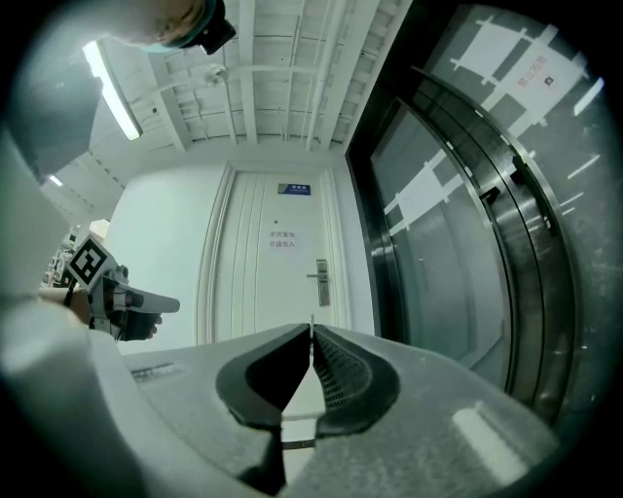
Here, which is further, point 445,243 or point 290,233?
point 290,233

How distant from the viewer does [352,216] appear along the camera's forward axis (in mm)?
1187

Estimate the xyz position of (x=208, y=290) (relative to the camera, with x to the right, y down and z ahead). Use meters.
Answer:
(-0.692, 0.291, 0.837)

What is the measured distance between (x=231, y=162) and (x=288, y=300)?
1.327 m

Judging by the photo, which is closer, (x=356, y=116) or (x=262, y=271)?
(x=262, y=271)

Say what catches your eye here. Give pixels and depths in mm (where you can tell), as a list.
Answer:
- key (311,321)
- lock (321,282): 999 mm

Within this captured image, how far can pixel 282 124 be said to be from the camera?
4.226 ft

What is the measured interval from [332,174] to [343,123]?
0.712m

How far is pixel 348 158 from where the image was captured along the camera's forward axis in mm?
1356

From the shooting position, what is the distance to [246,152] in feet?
4.167

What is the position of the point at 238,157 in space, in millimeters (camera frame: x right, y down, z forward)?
(-741, -893, 1230)

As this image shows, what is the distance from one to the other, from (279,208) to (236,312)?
83.6 cm

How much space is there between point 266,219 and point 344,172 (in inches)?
35.38

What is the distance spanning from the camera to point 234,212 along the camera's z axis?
42.32 inches

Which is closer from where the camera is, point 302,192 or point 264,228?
point 264,228

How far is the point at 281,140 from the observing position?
1.407 meters

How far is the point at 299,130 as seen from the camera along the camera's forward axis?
1378 millimetres

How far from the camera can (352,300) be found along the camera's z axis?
3.132 ft
